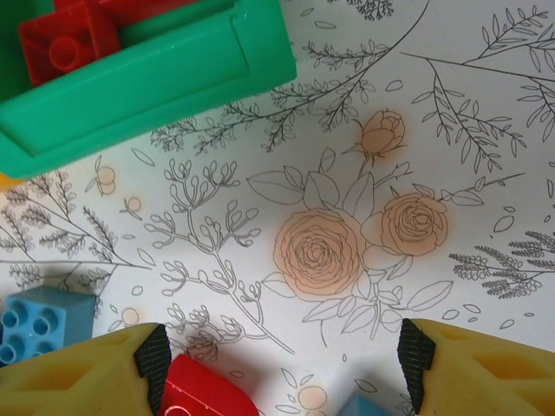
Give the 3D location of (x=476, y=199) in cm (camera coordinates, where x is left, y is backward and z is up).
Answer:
(-7.9, -13.5, 0.3)

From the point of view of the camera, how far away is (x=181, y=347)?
0.160m

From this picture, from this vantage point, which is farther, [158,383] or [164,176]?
[164,176]

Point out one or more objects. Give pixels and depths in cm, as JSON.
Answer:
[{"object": "light blue brick", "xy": [39, 321], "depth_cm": 15.0}]

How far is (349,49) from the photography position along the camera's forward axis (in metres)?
0.141

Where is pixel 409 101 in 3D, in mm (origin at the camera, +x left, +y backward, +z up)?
(-53, -137, 43)

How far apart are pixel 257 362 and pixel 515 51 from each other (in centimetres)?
16.8

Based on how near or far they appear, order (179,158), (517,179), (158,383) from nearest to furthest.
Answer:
(158,383) → (517,179) → (179,158)

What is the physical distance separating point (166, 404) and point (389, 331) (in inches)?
3.91

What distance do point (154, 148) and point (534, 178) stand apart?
0.161 metres

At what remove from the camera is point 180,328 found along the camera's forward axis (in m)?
0.160

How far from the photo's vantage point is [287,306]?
15.0cm

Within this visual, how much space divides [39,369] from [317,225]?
10.5 centimetres

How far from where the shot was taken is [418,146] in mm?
138

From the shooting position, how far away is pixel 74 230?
16.7 cm

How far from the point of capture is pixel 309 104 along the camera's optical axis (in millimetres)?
145

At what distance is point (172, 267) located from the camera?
0.159m

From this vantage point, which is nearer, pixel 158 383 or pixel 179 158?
pixel 158 383
